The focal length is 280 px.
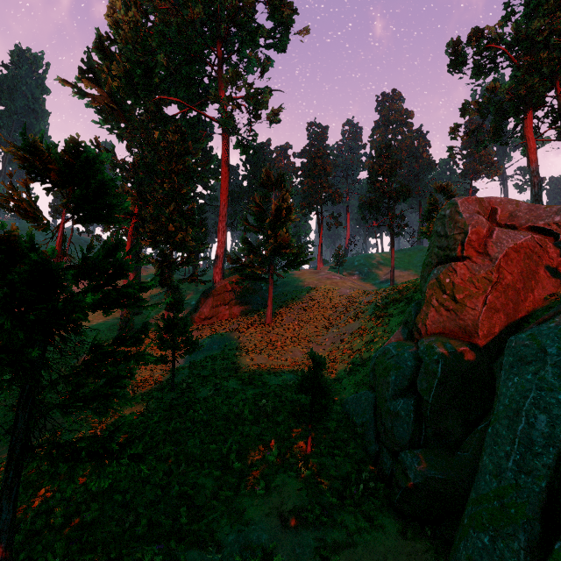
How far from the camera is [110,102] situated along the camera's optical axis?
39.3 m

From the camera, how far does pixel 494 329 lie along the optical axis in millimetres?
10516

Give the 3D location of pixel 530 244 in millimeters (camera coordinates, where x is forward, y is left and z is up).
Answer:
(10883, -9710, 1377)

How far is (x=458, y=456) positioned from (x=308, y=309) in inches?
935

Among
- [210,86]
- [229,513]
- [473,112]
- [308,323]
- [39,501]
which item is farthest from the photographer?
[210,86]

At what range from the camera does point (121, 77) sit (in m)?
41.0

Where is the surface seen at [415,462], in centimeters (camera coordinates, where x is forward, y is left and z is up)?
(845, -405, -548)

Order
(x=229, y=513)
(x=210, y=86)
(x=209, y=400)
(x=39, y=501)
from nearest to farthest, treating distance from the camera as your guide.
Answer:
(x=229, y=513) < (x=39, y=501) < (x=209, y=400) < (x=210, y=86)

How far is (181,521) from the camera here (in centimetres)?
805

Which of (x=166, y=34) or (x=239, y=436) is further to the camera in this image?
(x=166, y=34)

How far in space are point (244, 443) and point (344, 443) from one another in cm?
390

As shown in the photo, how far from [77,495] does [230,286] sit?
88.2ft

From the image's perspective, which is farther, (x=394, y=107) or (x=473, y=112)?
(x=394, y=107)

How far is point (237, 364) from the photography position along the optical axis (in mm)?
20250

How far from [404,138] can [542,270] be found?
67.8 m

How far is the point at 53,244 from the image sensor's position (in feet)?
247

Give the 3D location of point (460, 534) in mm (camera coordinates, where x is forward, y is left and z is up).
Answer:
(6230, -4001, -5637)

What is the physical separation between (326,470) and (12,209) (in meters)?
12.2

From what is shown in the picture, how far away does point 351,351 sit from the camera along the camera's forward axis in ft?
64.6

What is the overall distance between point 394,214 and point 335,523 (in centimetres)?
4054

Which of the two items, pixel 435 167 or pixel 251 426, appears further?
pixel 435 167

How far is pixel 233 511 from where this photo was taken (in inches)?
330

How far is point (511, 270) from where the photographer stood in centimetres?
1070
